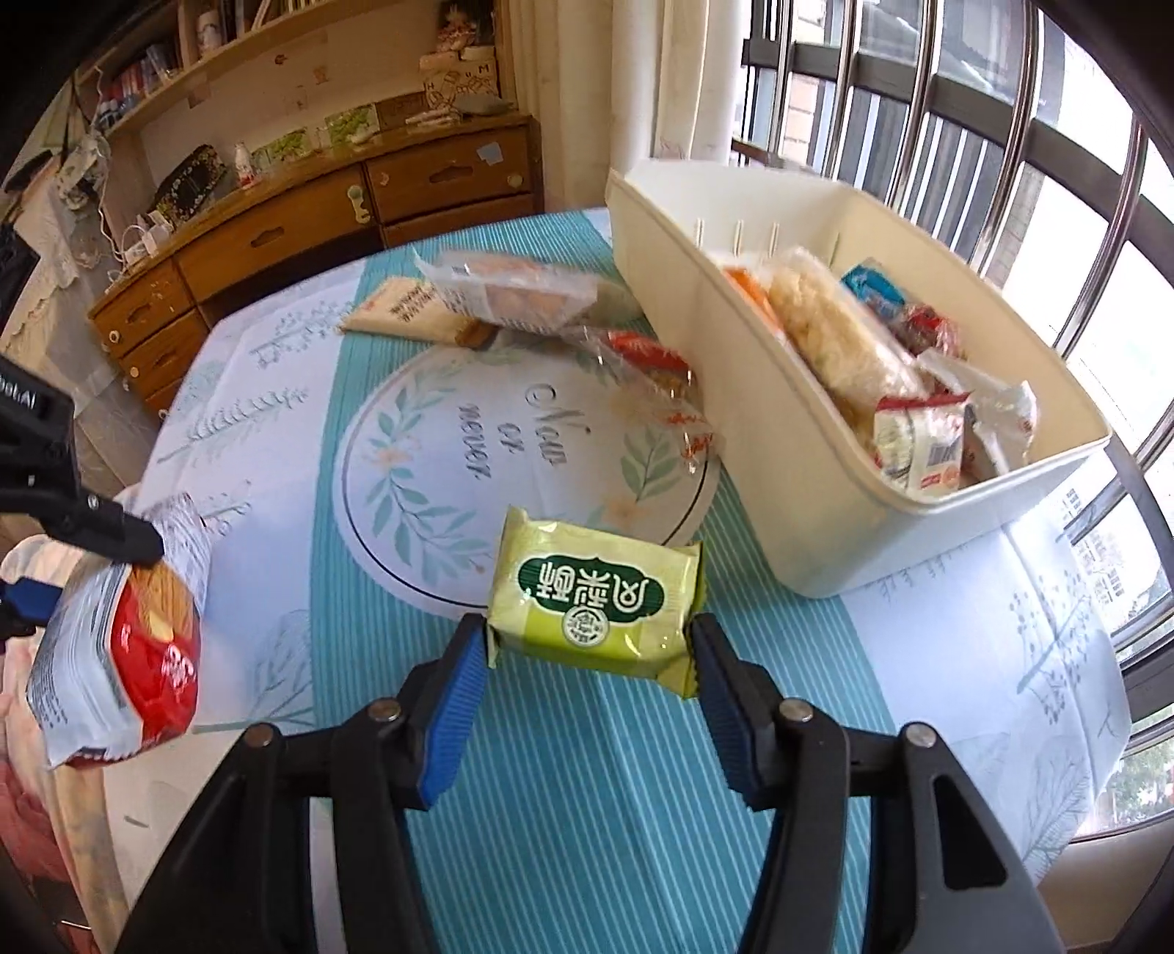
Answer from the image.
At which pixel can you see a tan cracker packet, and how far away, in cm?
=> (404, 316), 27.7 centimeters
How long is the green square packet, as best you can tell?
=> About 5.3 centimeters
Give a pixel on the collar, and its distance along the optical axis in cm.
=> I can't see the collar here.
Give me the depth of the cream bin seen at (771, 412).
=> About 14.9 centimeters
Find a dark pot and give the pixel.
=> I can't find the dark pot in this picture.
